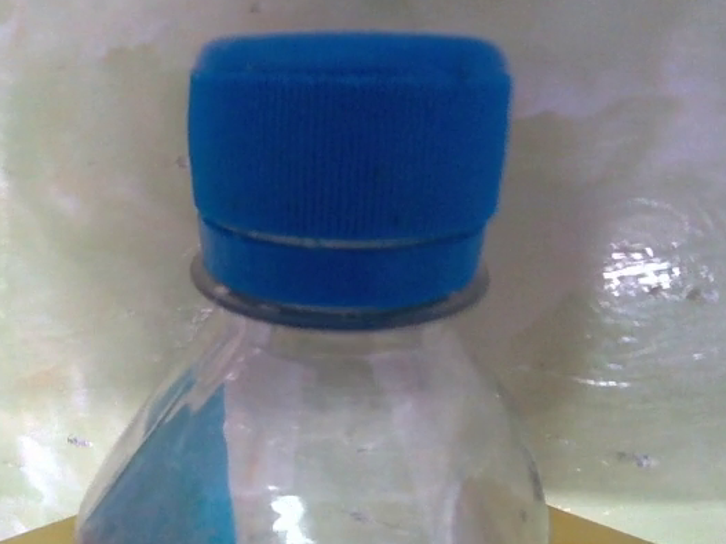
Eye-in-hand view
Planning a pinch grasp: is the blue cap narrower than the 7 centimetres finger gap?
yes

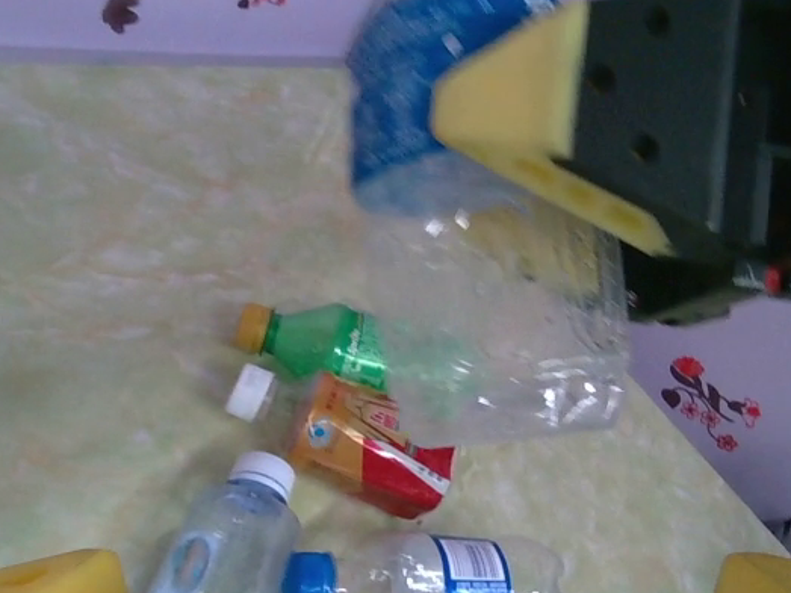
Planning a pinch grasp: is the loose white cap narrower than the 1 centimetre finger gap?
no

